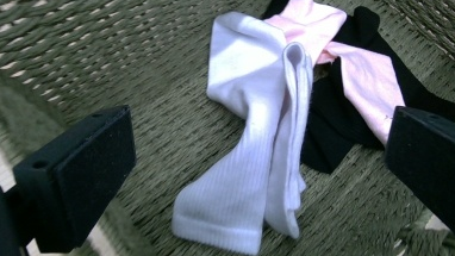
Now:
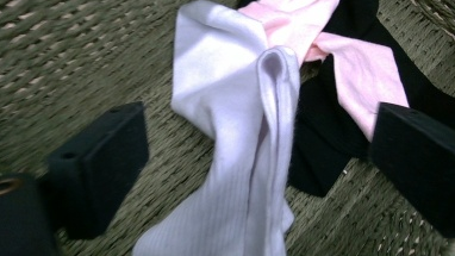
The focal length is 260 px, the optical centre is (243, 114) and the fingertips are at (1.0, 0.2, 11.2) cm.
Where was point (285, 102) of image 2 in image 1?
[303, 82]
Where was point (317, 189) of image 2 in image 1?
[325, 166]
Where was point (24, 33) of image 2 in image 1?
[107, 27]
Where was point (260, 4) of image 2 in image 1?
[281, 17]
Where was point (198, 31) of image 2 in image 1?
[230, 36]
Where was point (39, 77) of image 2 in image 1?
[108, 64]
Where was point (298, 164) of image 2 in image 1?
[309, 145]
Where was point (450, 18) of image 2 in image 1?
[441, 35]
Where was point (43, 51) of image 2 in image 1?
[116, 43]
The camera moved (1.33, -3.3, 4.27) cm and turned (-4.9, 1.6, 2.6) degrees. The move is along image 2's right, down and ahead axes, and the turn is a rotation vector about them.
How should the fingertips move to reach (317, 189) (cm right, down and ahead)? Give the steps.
Same point in image 1: (325, 166)
Lens distortion: small
With the camera's turn undone = (325, 166) rotated by (4.9, -1.6, -2.6) degrees = (318, 139)
Disparity in y = 139 − 189 = -50 px
Pixels from centre = 139 − 114 = 25 px
Depth = (focal length × move down − pixels from centre × move ahead) / disparity = (260 × (-3.3) − 25 × 4.27) / (-50) = (-858 − 106.75) / (-50) = -964.75 / (-50) = 19.3 cm
Right of the camera = (x − centre x) × depth / focal length = (317 − 243) × 19.3 / 260 = 5.5 cm
Down from the camera = (y − centre y) × depth / focal length = (189 − 114) × 19.3 / 260 = 5.6 cm
Offset = (right, down, depth) − fingertips = (5.5, 5.6, 19.3) − (1.0, 0.2, 11.2) = (4.5, 5.4, 8.1) cm
Between the fingers? no
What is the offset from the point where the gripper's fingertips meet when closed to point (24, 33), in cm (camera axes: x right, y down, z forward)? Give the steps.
Same point in image 1: (107, 27)
Lens distortion: small
With the camera's turn undone = (107, 27) rotated by (4.9, -1.6, -2.6) degrees = (88, 7)
Disparity in x = 88 − 24 = 64 px
Pixels from centre = 88 − 243 = -155 px
Depth = (focal length × move right − pixels from centre × move ahead) / disparity = (260 × 1.33 − (-155) × 4.27) / 64 = (345.8 − (-661.85)) / 64 = 1007.65 / 64 = 15.7 cm
Right of the camera ≈ -13.4 cm
Down from the camera ≈ -5.0 cm
Offset = (right, down, depth) − fingertips = (-13.4, -5.0, 15.7) − (1.0, 0.2, 11.2) = (-14.4, -5.2, 4.5) cm
Between the fingers? no
